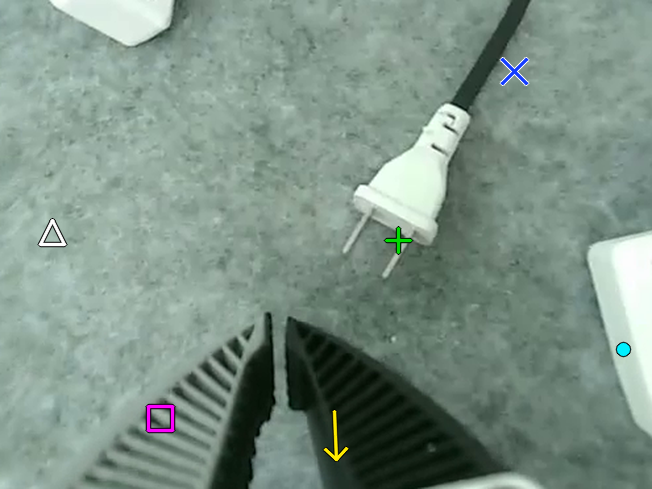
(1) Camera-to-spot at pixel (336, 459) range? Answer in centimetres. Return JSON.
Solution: {"estimate_cm": 8.5}
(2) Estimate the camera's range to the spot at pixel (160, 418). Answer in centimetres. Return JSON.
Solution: {"estimate_cm": 9.0}
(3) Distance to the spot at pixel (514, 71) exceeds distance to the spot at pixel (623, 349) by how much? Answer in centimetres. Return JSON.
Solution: {"estimate_cm": 2.3}
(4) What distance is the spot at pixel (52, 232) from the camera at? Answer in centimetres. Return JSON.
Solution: {"estimate_cm": 16.4}
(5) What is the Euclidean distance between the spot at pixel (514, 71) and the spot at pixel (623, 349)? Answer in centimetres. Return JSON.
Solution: {"estimate_cm": 7.7}
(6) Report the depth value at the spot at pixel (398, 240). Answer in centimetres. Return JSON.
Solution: {"estimate_cm": 15.7}
